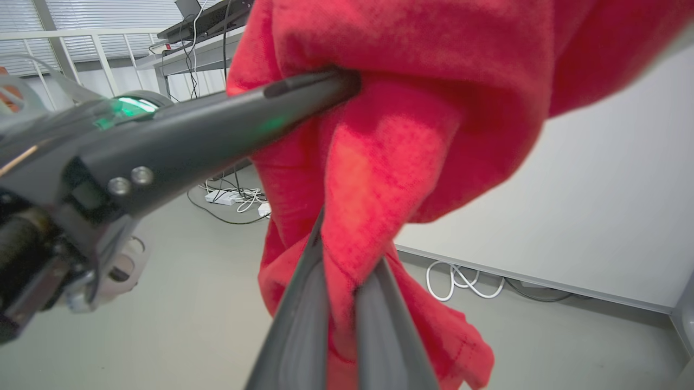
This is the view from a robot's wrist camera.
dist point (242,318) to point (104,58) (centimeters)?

164 centimeters

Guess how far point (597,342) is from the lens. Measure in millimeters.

544 millimeters

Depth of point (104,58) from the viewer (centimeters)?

139 centimeters

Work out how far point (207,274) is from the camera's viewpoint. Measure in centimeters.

94 centimeters

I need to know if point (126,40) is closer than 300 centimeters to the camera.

Yep

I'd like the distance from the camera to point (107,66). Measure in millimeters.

1392 millimeters

